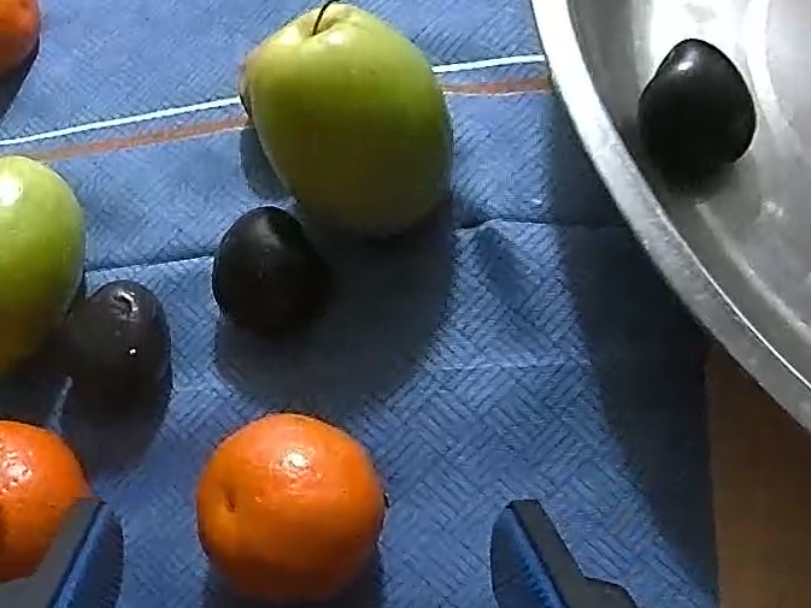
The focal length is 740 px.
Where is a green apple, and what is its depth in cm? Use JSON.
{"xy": [340, 96], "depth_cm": 13.5}
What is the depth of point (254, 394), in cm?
16.4
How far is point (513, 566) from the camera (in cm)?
10.1
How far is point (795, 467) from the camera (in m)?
0.13
